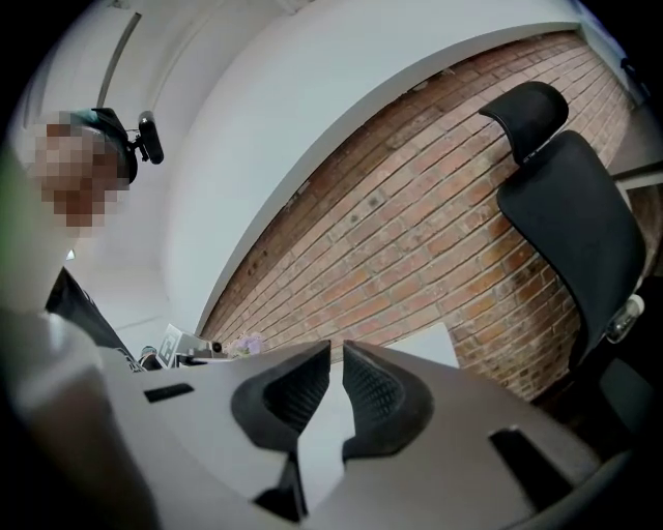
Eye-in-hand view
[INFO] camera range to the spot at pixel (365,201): 50.7 cm
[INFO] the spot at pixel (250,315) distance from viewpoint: 91.1 cm
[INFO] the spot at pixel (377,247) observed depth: 50.9 cm
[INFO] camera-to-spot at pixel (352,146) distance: 49.2 cm
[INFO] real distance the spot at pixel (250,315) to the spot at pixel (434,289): 100.5 cm
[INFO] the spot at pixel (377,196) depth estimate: 48.5 cm
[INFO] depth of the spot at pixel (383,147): 44.8 cm
